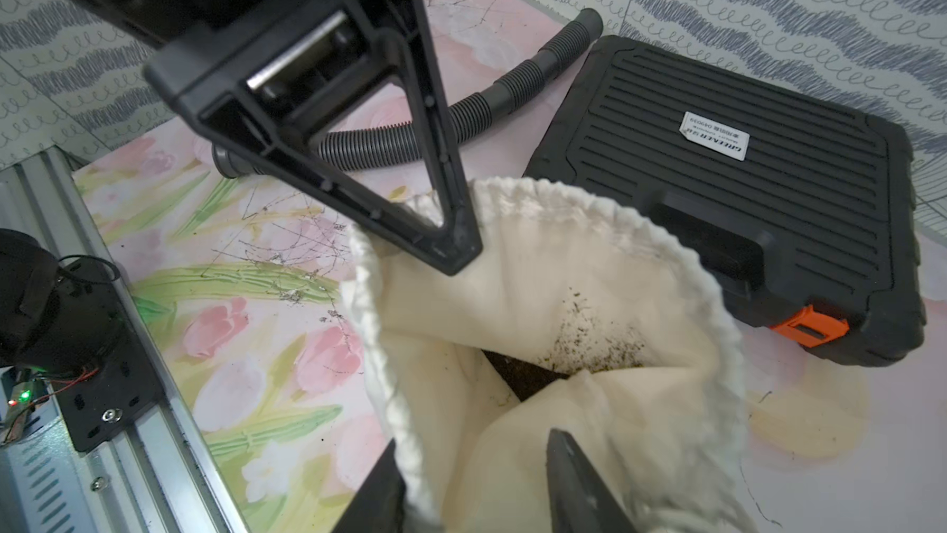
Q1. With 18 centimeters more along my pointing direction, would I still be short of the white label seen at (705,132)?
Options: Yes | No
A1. Yes

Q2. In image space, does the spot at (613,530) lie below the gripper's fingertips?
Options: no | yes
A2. yes

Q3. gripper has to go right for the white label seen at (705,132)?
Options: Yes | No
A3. Yes

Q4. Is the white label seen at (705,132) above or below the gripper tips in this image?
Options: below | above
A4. above

